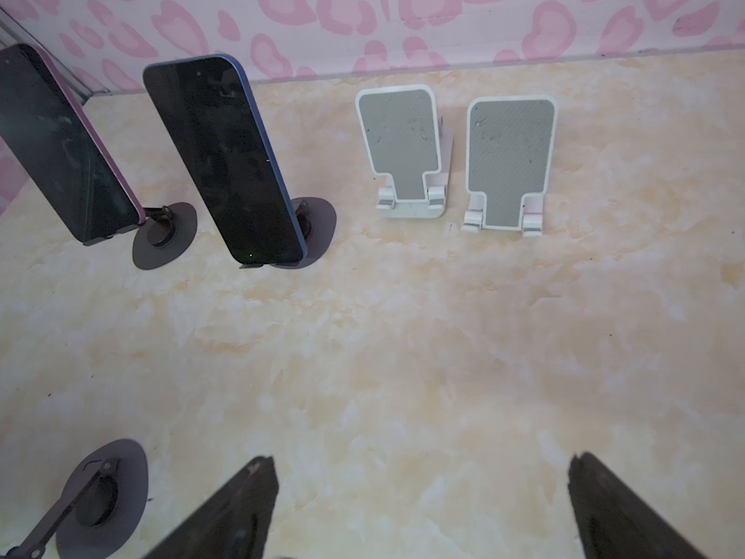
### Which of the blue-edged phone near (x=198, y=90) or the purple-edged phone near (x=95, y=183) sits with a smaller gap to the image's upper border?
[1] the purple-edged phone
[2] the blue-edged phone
[2] the blue-edged phone

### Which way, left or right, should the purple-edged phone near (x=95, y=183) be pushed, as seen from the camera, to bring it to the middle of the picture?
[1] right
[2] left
[1] right

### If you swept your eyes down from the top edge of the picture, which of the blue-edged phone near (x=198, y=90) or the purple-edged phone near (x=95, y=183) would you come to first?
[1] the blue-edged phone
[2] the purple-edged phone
[1] the blue-edged phone

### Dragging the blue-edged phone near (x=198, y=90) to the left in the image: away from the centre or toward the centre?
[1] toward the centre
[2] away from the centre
[2] away from the centre

